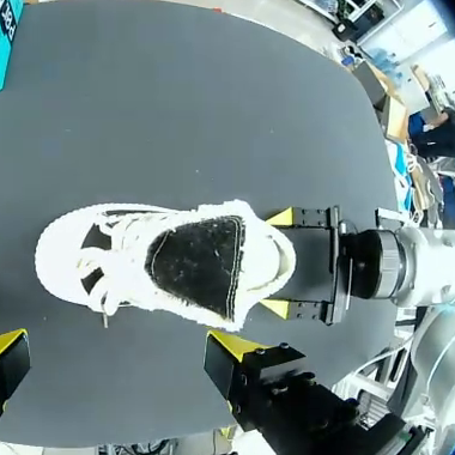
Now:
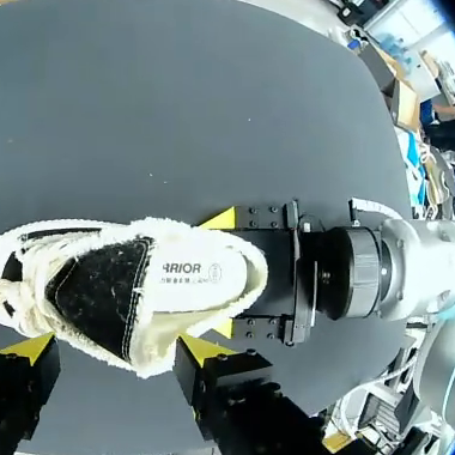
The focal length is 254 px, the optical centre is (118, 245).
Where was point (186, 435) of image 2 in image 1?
[219, 414]
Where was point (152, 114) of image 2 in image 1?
[195, 121]
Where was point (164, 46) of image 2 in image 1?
[201, 62]
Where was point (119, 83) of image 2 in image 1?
[165, 90]
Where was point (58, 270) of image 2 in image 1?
[154, 239]
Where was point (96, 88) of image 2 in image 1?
[146, 92]
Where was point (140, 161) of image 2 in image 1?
[187, 159]
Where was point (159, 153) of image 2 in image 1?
[202, 155]
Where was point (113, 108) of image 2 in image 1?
[162, 112]
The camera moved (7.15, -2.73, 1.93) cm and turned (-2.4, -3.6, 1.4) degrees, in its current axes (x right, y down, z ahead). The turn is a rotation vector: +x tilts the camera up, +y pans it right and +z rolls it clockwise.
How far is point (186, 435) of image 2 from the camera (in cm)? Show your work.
In image 1: (219, 414)
Lens distortion: too large to triangulate
Estimated depth ~ 24.2 cm
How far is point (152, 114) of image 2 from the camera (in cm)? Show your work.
In image 1: (195, 121)
Lens distortion: too large to triangulate
Estimated depth ~ 24.2 cm
